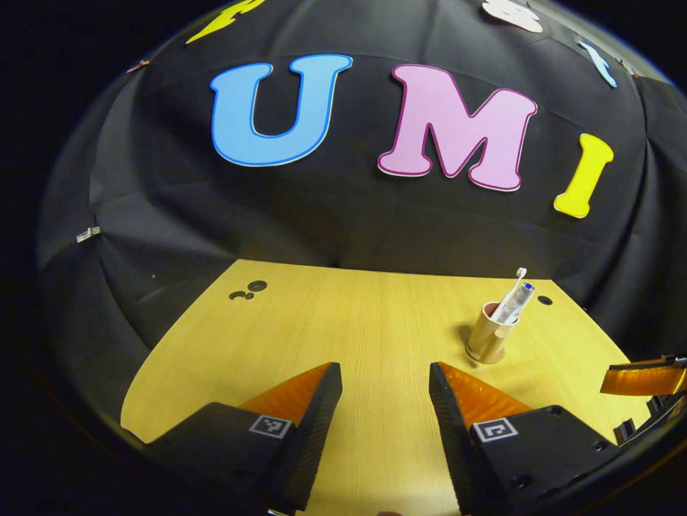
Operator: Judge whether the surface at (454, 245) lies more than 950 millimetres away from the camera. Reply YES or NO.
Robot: NO
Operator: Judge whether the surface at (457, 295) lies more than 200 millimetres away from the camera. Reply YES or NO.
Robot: YES
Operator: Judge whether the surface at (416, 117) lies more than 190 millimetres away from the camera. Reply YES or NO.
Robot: YES
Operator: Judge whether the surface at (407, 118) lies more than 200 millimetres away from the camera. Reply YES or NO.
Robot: YES
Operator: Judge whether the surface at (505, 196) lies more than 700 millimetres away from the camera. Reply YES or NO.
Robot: NO
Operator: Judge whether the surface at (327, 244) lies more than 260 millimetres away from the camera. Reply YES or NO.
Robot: YES
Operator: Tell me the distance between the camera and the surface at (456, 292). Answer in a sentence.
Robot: The camera is separated from the surface at (456, 292) by 585 millimetres.
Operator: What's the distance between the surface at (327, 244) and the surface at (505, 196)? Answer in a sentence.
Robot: A string stretched from the surface at (327, 244) to the surface at (505, 196) would measure 476 millimetres.
